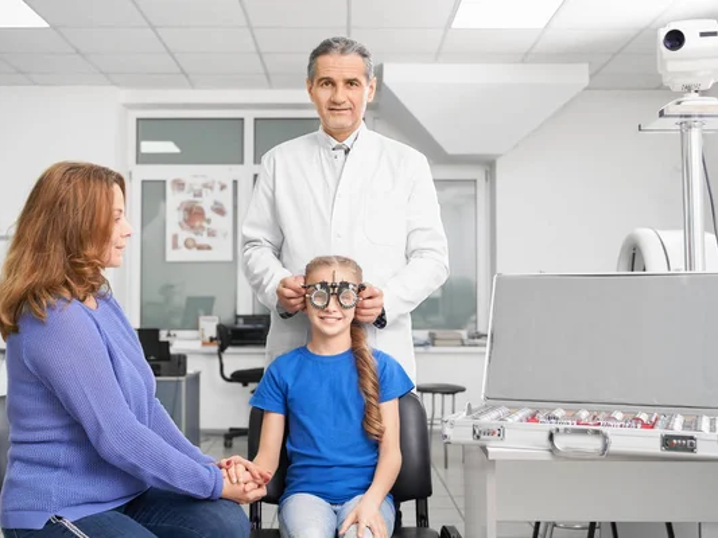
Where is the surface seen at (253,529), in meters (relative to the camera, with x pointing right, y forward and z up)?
(-0.23, 1.69, -0.58)

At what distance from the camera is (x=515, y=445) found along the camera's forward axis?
142 centimetres

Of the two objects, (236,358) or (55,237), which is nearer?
(55,237)

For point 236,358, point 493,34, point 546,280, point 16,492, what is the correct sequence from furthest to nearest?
point 236,358 > point 493,34 > point 546,280 > point 16,492

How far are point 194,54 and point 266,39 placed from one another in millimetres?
616

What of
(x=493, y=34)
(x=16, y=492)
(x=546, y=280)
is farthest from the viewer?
(x=493, y=34)

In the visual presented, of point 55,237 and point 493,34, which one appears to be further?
point 493,34

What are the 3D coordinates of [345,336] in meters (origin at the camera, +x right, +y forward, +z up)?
(-0.03, 1.75, -0.16)

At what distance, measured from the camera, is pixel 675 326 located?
157 cm

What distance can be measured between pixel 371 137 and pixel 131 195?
192 inches

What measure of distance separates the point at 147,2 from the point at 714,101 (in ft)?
11.4

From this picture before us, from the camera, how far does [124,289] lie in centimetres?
627

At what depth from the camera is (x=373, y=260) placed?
186 cm

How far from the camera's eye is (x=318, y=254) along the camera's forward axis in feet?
6.12

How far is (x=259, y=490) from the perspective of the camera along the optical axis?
1486 millimetres

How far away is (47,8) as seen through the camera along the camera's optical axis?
4.51 metres

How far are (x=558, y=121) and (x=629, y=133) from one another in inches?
22.9

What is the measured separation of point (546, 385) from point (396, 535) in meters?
0.45

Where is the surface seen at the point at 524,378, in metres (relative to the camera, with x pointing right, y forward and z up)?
(0.35, 1.62, -0.23)

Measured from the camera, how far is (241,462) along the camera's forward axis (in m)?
1.51

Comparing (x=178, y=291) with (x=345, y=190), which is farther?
(x=178, y=291)

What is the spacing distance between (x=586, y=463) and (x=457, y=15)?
3549 mm

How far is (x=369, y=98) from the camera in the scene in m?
1.88
